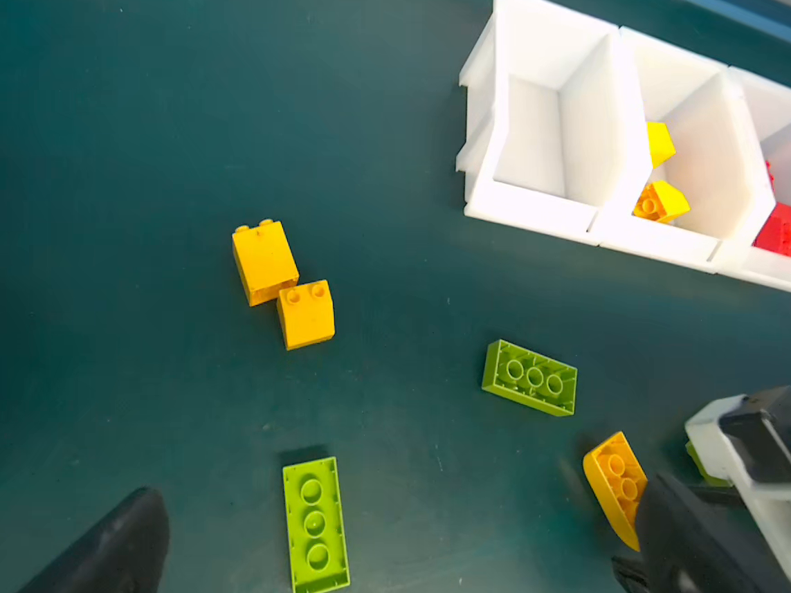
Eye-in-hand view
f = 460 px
If I exchange the positions of the green brick at (527, 378) and the small yellow plastic brick at (264, 259), which way does the small yellow plastic brick at (264, 259) travel in this photo, right or left?
Answer:
right
Picture a shutter sliding up over the image from the bottom. Which gets covered first: the green brick at (527, 378) or the small yellow plastic brick at (264, 259)?
Answer:
the green brick
If a scanner swept across the photo starting from its right edge, which would it reach first, the green brick at (527, 378) or the small yellow plastic brick at (264, 259)?
Answer:
the green brick
